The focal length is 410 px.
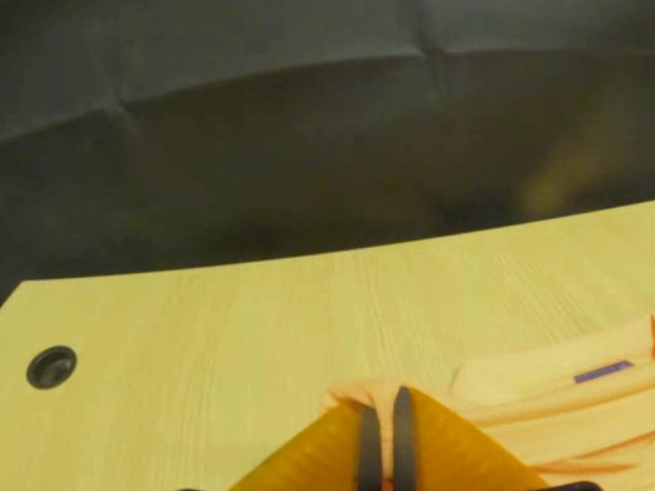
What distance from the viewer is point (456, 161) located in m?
0.393

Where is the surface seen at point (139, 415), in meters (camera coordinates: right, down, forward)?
(-0.130, 0.131, 0.225)

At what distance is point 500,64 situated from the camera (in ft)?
1.108

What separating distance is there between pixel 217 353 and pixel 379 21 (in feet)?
1.181

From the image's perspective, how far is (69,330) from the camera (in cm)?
30.9

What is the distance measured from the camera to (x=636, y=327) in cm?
20.7

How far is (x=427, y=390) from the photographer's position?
0.216 meters

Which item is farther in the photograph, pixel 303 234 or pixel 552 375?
pixel 303 234

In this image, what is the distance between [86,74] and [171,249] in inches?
9.92

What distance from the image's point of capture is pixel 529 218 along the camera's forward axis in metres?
0.424

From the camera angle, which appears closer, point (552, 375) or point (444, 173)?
point (552, 375)

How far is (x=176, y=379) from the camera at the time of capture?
0.833ft

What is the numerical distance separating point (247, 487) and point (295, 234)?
14.22 inches

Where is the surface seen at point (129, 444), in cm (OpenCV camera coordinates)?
(-13.2, 14.5, 20.3)

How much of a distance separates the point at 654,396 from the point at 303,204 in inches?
14.51

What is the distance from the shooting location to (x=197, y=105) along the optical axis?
0.367m

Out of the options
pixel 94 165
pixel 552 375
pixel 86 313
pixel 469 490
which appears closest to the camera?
pixel 469 490

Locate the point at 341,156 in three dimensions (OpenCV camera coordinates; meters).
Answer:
(0.013, -0.102, 0.394)

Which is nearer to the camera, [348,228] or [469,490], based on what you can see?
[469,490]

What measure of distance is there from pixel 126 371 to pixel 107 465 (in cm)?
9.1

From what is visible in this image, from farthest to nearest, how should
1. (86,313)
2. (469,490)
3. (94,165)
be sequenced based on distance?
(94,165)
(86,313)
(469,490)

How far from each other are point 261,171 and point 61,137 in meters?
0.253

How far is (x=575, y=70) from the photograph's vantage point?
0.329m
